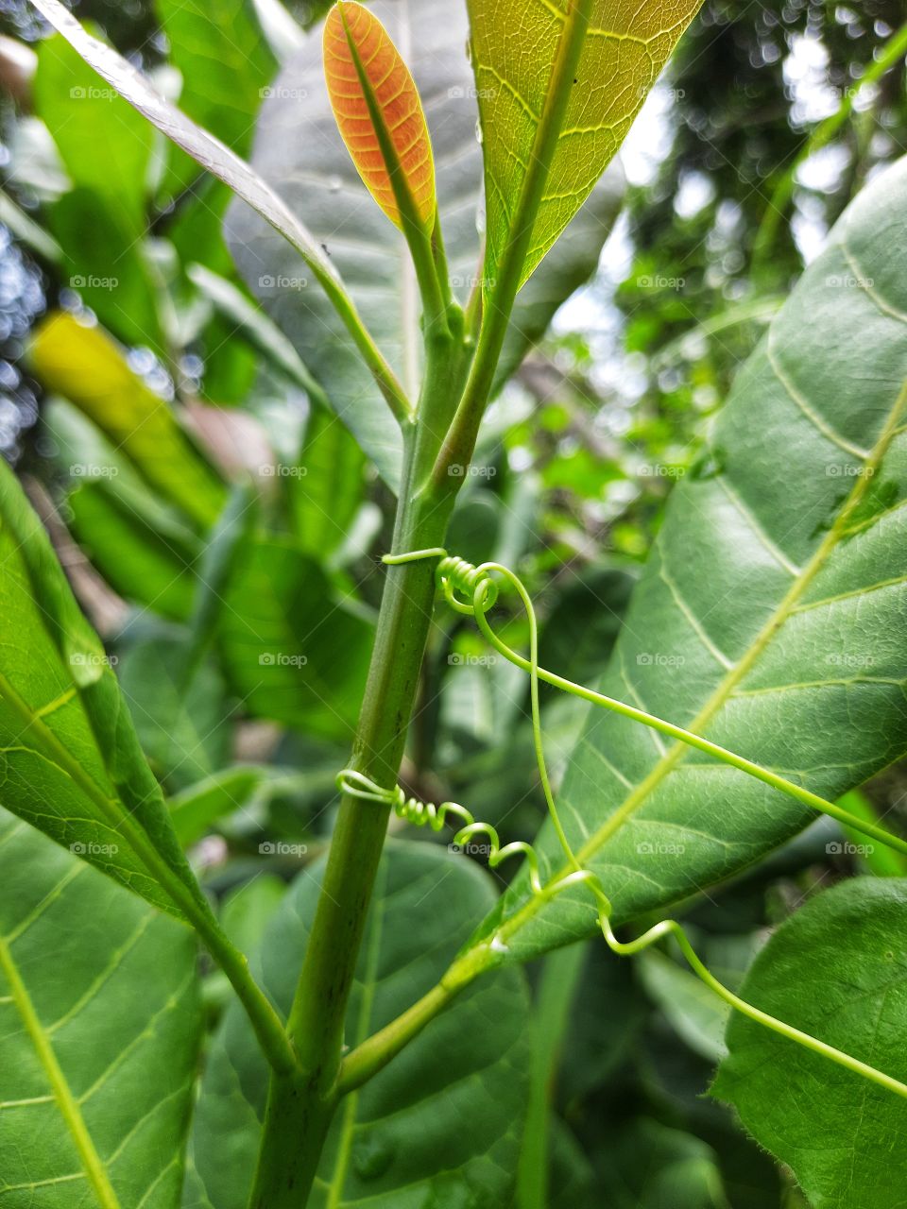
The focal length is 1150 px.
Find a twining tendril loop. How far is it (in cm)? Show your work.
Pixel: (439, 821)
Edges: (340, 773), (560, 886)
Size in the image = sqrt((560 - 340)^2 + (886 - 773)^2) = 247 px
Real size: about 3.8 cm
Distance = focal length * real size / size in the image = 1150 * 3.8 / 247 = 17.7 cm
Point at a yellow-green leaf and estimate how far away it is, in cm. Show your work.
Pixel: (125, 415)
Edges: (42, 323), (216, 514)
Size in the image = sqrt((216 - 42)^2 + (514 - 323)^2) = 258 px
Real size: about 7.2 cm
Distance = focal length * real size / size in the image = 1150 * 7.2 / 258 = 32.1 cm
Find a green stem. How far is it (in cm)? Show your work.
Pixel: (364, 823)
Edges: (280, 1203), (454, 315)
Size in the image = sqrt((454 - 280)^2 + (1203 - 315)^2) = 905 px
Real size: about 13.2 cm
Distance = focal length * real size / size in the image = 1150 * 13.2 / 905 = 16.8 cm
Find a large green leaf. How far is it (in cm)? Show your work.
Pixel: (99, 194)
Edges: (63, 39), (133, 344)
Size in the image = sqrt((133 - 63)^2 + (344 - 39)^2) = 313 px
Real size: about 8.2 cm
Distance = focal length * real size / size in the image = 1150 * 8.2 / 313 = 30.1 cm
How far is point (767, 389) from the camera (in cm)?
18.9
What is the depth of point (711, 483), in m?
0.19
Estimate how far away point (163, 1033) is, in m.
0.18
